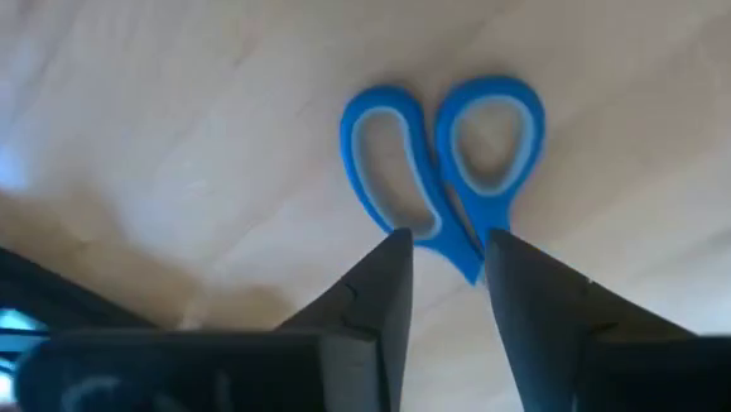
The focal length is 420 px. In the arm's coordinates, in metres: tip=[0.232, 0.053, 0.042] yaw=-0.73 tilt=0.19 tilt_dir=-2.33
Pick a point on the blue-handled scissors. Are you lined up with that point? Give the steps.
Blue-handled scissors: pixel (442, 166)
Where the gripper would land: (435, 159)
Error right in the picture: about 0.003 m
Error up in the picture: about -0.004 m
Picture right, in the arm's axes = (cos(yaw), sin(yaw)) = (cos(-0.73), sin(-0.73)) = (0.745, -0.667)
Picture up, in the arm's axes = (-sin(yaw), cos(yaw)) = (0.667, 0.745)
Move = error right * picture right + error up * picture up = 0.003 * (0.745, -0.667) + (-0.004) * (0.667, 0.745) = (0.000, -0.005) m
Target = tip + move = (0.232, 0.053) + (0.000, -0.005) = (0.232, 0.048) m
Length of the move = sqrt(0.000^2 + (-0.005)^2) = 0.005 m
Lined up (within 0.02 m)? 0.005 < 0.02, so yes
